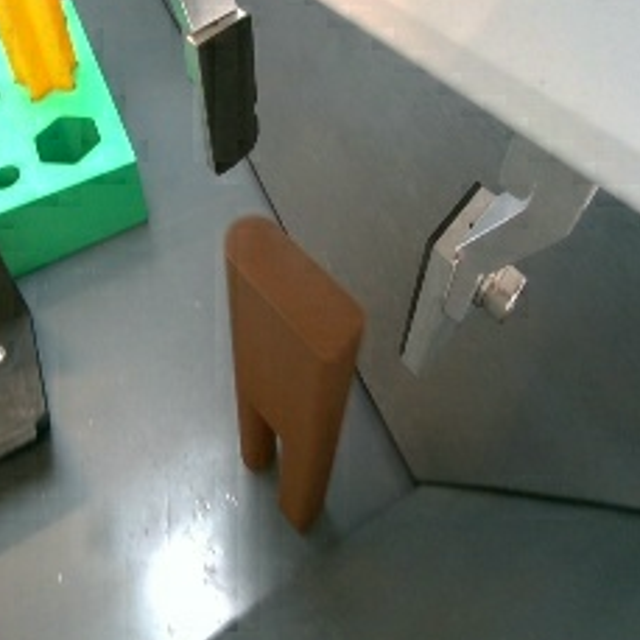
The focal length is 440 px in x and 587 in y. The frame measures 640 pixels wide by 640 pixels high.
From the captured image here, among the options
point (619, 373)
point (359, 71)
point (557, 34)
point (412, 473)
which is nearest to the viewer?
point (557, 34)

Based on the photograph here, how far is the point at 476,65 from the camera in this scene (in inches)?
2.95

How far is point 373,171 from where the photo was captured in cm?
32.9

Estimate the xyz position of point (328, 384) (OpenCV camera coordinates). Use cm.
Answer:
(0.3, 1.8, 16.2)

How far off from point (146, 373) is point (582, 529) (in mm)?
276

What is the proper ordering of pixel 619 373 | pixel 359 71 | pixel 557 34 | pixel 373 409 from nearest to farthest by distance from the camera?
pixel 557 34, pixel 619 373, pixel 373 409, pixel 359 71

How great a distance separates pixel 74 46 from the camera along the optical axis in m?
0.404

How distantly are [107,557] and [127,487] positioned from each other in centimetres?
3.3

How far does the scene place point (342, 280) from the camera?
337 mm

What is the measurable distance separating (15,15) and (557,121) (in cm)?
40.6

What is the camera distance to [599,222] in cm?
24.0

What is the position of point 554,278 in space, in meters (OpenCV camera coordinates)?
(0.131, -0.018, 0.249)

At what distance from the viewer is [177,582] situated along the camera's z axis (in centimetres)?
25.2

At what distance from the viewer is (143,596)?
24.6cm

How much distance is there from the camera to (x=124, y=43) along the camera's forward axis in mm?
502

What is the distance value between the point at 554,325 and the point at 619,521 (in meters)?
0.078

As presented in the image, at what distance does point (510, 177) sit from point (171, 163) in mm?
380

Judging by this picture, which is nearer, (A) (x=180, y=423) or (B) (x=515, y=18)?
(B) (x=515, y=18)

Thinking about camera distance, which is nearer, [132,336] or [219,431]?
[219,431]

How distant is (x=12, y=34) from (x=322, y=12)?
0.253 m

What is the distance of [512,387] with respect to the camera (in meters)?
0.257

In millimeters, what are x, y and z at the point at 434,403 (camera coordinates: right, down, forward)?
(73, 40, 283)
